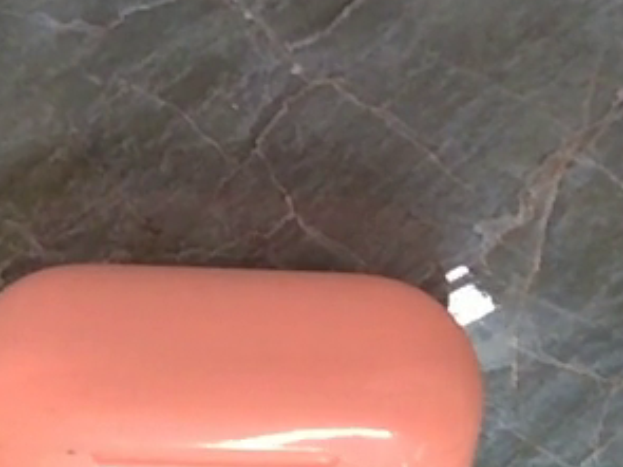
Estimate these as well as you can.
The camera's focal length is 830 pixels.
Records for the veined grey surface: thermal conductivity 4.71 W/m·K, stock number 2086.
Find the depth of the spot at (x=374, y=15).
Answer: 0.088 meters
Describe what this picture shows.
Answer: A shiny salmon-pink object, partly cut off by the frame, rests on a dark grey stone-like surface with brownish veins and a small bright white reflection beside it.
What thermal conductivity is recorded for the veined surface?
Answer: 4.71 W/m·K
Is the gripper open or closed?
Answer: The gripper can't be seen in this photo, so there's no telling whether it is open or closed.
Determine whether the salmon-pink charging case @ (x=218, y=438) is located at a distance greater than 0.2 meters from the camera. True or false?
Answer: false
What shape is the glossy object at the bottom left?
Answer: It is a rounded oblong with smoothly curved corners.
